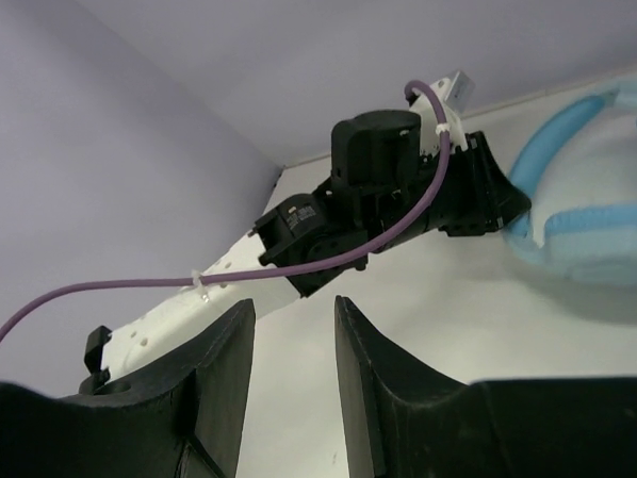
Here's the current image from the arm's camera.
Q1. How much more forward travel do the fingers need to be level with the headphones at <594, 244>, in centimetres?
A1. Estimated 13.6 centimetres.

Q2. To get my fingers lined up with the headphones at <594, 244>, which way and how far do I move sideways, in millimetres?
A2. It comes to 234 millimetres to the right.

